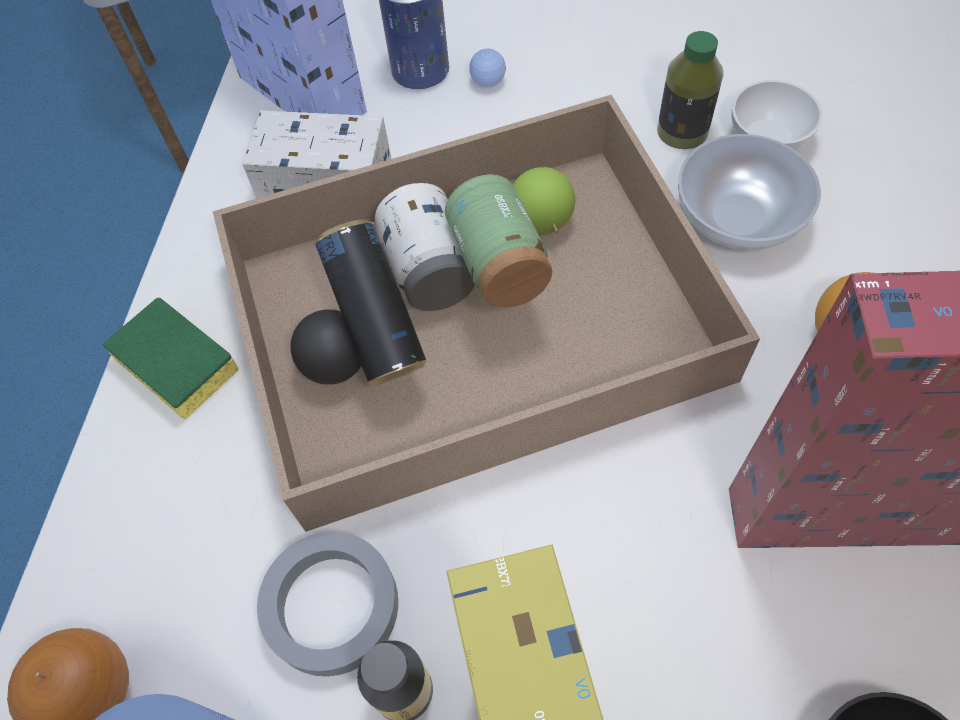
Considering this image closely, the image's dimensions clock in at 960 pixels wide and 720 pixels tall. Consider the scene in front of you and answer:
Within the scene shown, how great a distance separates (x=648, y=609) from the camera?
0.663 meters

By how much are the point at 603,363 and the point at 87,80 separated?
5.927 ft

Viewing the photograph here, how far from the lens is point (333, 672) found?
2.096ft

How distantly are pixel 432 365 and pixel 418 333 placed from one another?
0.037 meters

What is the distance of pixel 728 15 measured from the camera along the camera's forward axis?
994 mm

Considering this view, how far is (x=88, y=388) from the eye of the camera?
1633 millimetres

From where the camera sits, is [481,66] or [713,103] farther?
[481,66]

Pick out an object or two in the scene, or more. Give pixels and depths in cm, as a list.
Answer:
- jar [423,247]: 75.4 cm
- box [310,148]: 83.8 cm

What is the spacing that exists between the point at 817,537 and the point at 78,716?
1.821ft

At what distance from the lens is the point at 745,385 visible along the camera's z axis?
75.5 centimetres

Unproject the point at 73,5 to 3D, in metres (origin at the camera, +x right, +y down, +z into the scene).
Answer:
(-1.055, -0.920, 2.204)

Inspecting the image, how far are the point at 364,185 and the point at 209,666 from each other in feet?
1.462

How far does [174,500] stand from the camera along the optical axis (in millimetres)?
727

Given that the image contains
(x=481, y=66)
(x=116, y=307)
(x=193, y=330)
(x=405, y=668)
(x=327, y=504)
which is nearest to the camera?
(x=405, y=668)

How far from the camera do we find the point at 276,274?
2.745 feet

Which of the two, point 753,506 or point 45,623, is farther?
point 45,623

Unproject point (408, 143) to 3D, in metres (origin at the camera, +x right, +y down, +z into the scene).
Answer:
(-0.077, -0.234, 0.918)

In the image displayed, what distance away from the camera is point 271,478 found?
73.3cm
